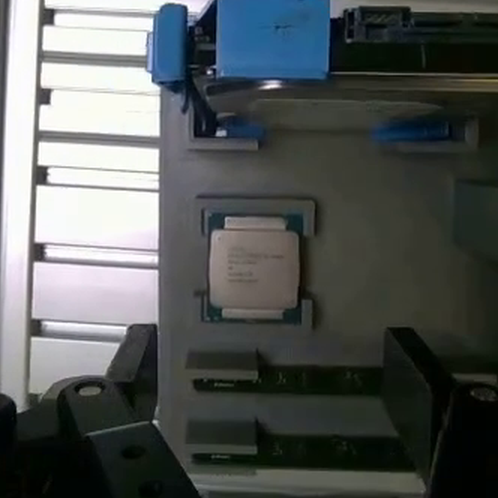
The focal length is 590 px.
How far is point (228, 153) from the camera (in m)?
0.291
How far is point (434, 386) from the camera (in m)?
0.112
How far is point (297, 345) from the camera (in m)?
0.294
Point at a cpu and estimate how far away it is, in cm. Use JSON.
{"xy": [254, 264], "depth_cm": 28.0}
